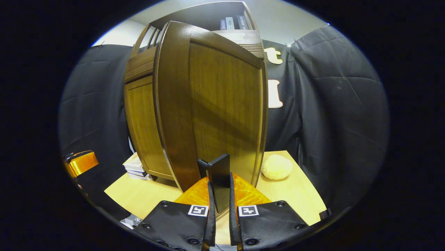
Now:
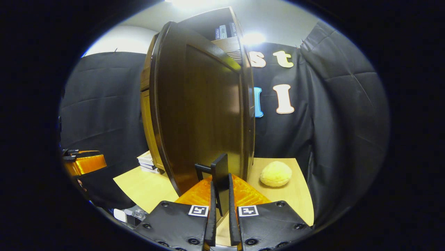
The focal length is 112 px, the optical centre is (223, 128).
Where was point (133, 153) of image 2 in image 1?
[117, 159]
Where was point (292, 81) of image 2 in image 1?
[281, 77]
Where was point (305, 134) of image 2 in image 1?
[292, 127]
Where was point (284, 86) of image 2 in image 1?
[273, 82]
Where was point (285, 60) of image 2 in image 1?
[275, 57]
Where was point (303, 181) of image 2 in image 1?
[301, 172]
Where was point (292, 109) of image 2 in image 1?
[281, 104]
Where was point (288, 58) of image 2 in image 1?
[277, 55]
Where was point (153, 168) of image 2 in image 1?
[143, 174]
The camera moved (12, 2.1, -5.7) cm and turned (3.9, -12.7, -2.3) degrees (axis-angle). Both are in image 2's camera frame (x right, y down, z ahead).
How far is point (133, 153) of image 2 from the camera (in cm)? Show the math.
Match in image 1: (117, 159)
Lens distortion: too large to triangulate
Depth by eye ≈ 94.7 cm
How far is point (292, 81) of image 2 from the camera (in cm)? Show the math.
Match in image 1: (281, 77)
Lens distortion: too large to triangulate
Depth by eye ≈ 86.4 cm
